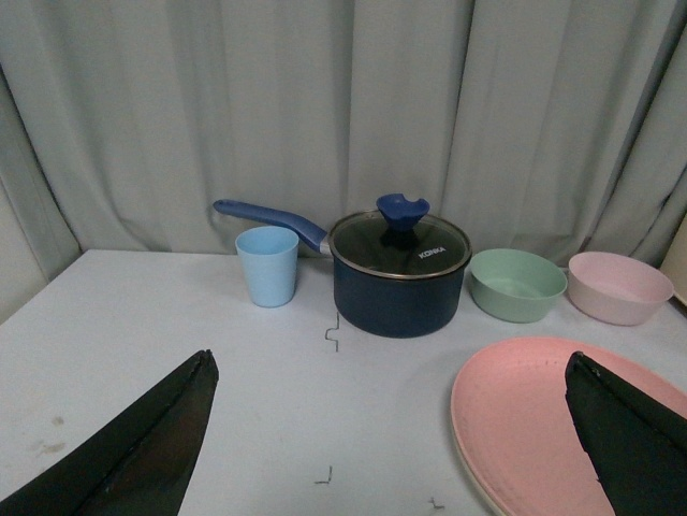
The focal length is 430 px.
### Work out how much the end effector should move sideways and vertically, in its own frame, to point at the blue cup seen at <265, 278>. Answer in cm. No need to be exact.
Go 10cm left and 20cm down.

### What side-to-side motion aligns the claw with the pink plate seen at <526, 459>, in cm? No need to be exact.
About 15cm right, I think.

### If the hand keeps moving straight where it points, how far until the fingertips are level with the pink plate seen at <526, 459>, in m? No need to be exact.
0.15m more.

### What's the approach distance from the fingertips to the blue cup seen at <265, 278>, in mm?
Something like 362mm.

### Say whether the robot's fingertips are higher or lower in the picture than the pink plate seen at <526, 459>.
In the picture, the robot's fingertips appear higher than the pink plate seen at <526, 459>.

